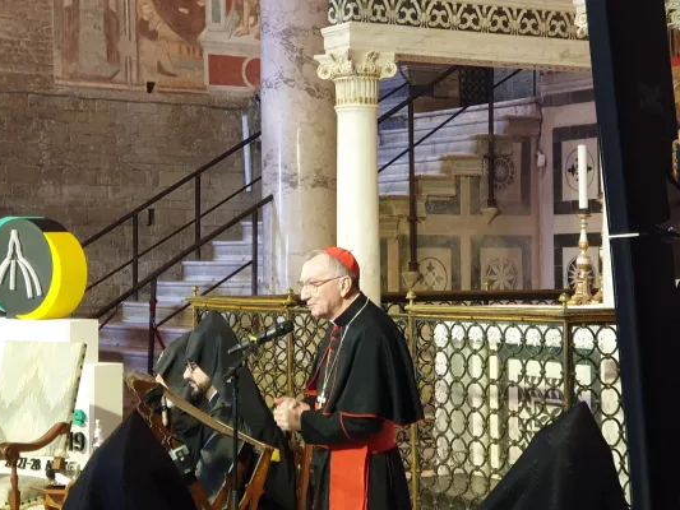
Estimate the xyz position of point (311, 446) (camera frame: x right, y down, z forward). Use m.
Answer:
(-0.11, 0.76, 8.73)

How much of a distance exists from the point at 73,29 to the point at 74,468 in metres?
11.8

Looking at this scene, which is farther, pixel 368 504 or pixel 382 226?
pixel 382 226

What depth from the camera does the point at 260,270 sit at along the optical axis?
2004cm

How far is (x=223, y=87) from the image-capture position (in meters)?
23.2

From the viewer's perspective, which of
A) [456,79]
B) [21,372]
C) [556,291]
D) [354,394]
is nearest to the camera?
[354,394]

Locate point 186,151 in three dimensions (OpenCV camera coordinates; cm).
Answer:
(-159, -108, 2273)

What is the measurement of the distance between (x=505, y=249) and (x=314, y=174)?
12.1ft

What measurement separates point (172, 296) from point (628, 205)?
16746 mm

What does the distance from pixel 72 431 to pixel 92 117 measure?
455 inches

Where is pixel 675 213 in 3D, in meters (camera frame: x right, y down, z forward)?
(0.64, -0.08, 4.19)

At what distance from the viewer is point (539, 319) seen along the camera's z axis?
9.67m

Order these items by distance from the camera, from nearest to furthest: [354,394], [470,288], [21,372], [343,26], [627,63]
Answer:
[627,63], [354,394], [21,372], [343,26], [470,288]

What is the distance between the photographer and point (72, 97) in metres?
21.5

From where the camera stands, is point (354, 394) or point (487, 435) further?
point (487, 435)

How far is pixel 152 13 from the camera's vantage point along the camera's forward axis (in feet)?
73.5

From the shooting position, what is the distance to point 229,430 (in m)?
8.15

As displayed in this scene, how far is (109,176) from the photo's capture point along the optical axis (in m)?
21.8

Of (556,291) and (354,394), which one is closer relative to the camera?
(354,394)

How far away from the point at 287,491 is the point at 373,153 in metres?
5.53

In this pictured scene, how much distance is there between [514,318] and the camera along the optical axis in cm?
992

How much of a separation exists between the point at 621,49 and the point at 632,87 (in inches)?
2.4

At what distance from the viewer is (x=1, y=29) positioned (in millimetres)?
20758
